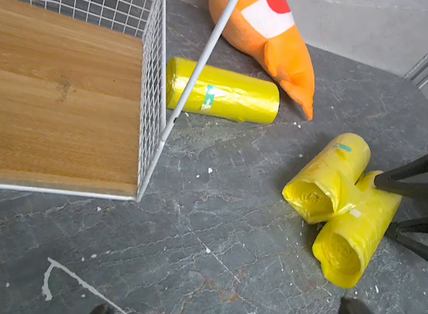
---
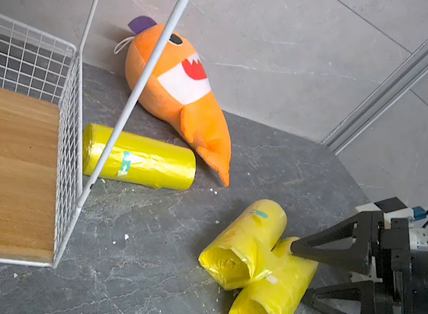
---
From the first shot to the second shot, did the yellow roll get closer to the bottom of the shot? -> yes
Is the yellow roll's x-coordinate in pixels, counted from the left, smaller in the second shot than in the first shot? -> yes
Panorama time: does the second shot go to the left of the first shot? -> no
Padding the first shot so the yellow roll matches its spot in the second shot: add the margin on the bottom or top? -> top
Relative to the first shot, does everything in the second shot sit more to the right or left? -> left
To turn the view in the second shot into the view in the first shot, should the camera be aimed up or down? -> down
